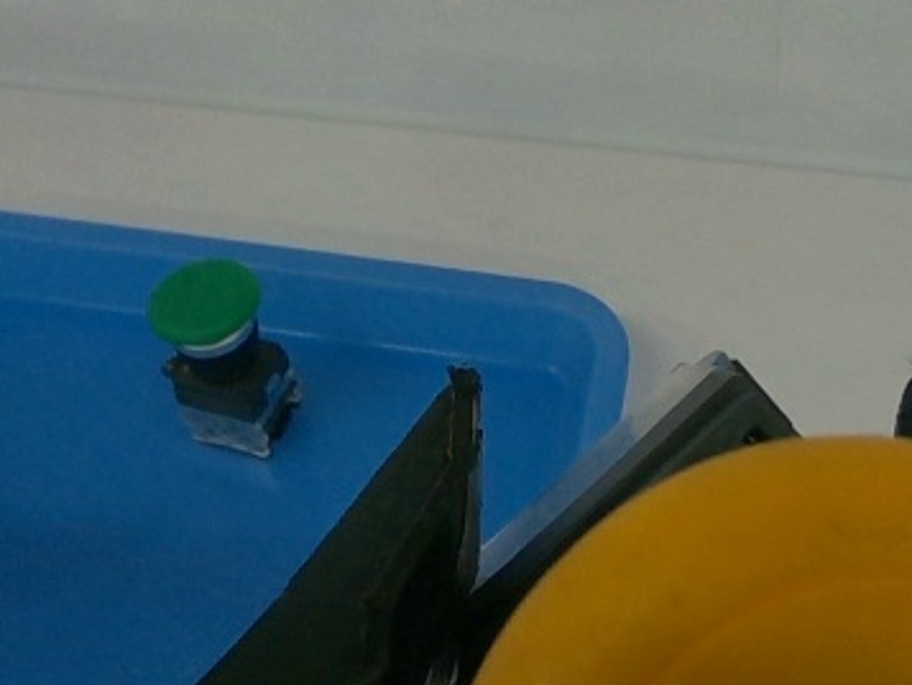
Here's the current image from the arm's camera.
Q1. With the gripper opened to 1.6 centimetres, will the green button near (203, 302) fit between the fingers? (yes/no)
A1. No

